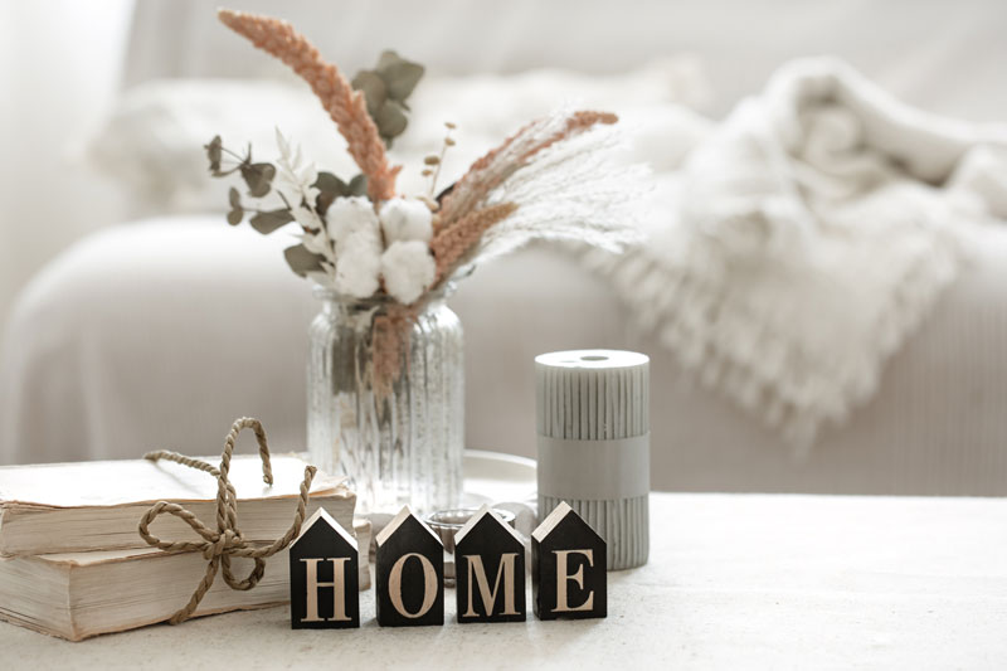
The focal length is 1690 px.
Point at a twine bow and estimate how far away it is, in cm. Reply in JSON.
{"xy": [227, 520], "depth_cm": 96.1}
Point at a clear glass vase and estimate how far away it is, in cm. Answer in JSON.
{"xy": [388, 400], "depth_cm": 113.0}
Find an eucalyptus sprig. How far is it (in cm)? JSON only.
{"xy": [286, 212], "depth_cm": 111.5}
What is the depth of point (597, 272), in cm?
168.5
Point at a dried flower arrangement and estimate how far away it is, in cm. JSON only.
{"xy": [421, 225], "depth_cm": 110.2}
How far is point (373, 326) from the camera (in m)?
1.126
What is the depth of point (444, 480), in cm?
114.7
